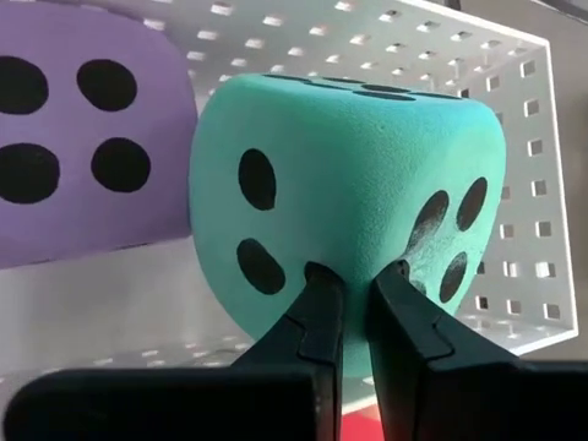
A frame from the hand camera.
Is distance camera to the teal die at column 347, row 183 smaller than 5.3 centimetres? Answer yes or no. No
Find the depth of the surface at column 342, row 179. 8.9 centimetres
I'm trying to figure out if the surface at column 126, row 332 or the surface at column 309, row 172 is closer to the camera. Which? The surface at column 309, row 172
depth of the surface at column 22, row 69 12.2 centimetres
Which object lies further away from the lens, the surface at column 384, row 26 or the surface at column 418, row 115? The surface at column 384, row 26
